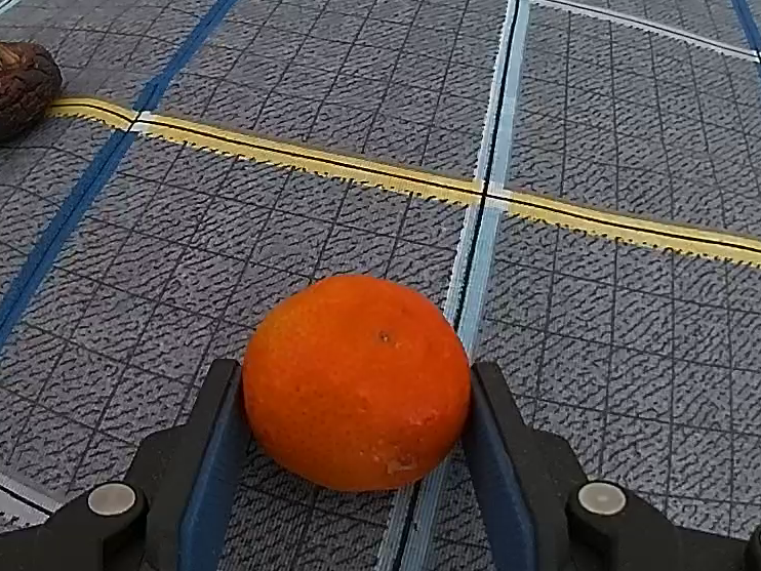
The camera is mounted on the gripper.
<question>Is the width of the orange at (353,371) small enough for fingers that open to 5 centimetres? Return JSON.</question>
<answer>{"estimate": true}</answer>
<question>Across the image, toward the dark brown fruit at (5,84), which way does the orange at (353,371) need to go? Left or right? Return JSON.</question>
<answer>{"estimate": "left"}</answer>
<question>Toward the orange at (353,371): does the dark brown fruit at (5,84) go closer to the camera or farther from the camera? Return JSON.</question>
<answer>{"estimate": "closer"}</answer>
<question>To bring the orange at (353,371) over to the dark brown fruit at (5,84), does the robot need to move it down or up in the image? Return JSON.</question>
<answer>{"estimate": "up"}</answer>
